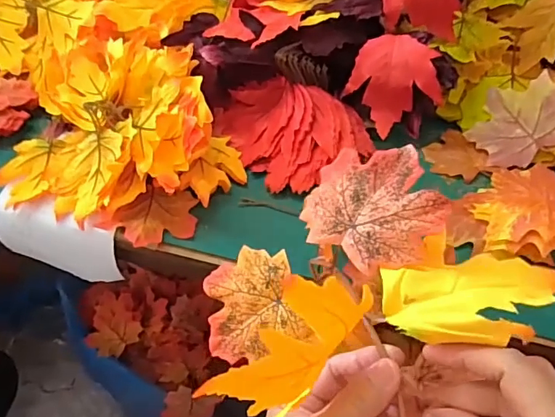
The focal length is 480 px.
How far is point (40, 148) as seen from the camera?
506mm

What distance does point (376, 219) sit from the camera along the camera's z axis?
0.282 meters

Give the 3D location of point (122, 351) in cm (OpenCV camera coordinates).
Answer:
(-27.5, 25.3, 85.9)

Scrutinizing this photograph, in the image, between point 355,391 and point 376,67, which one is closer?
point 355,391

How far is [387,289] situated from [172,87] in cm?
27.9

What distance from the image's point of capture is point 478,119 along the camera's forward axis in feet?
1.575

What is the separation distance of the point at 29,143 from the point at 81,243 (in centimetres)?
12.8

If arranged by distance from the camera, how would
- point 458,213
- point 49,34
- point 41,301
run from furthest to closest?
point 41,301, point 49,34, point 458,213

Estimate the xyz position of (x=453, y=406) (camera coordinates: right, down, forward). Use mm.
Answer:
(92, 103, 256)

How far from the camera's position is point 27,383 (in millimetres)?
869

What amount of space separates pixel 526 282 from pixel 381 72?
0.253 meters

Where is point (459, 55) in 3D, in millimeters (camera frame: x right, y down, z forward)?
(176, -148, 466)

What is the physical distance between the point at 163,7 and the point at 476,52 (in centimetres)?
32.5

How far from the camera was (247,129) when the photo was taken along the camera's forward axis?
19.87 inches

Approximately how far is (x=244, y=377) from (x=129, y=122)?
12.45 inches

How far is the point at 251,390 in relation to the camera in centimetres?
21.5

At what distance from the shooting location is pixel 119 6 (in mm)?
545

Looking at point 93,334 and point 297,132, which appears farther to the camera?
point 93,334

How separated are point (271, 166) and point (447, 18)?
8.70 inches

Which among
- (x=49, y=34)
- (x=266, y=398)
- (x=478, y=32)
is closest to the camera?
(x=266, y=398)

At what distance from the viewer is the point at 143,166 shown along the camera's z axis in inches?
16.93

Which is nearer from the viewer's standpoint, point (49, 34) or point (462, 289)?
point (462, 289)

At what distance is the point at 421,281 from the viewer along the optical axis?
0.871 ft
